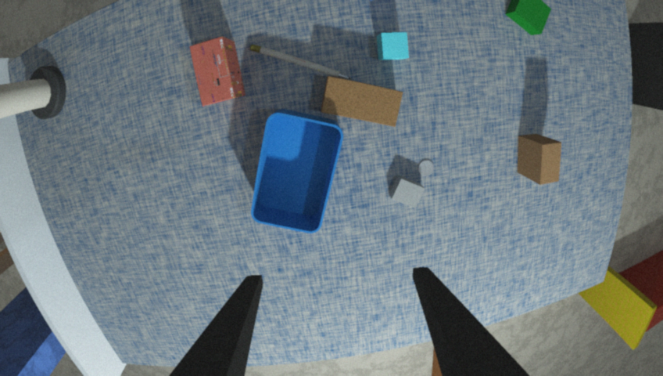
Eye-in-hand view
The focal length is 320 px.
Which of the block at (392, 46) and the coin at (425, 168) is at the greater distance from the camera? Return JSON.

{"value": "coin"}

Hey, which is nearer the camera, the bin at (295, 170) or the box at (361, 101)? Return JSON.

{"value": "box"}

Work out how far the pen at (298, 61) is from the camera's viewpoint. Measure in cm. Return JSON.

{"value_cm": 39.6}

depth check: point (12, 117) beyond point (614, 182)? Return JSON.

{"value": false}

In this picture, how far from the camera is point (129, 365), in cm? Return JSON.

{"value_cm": 146.1}

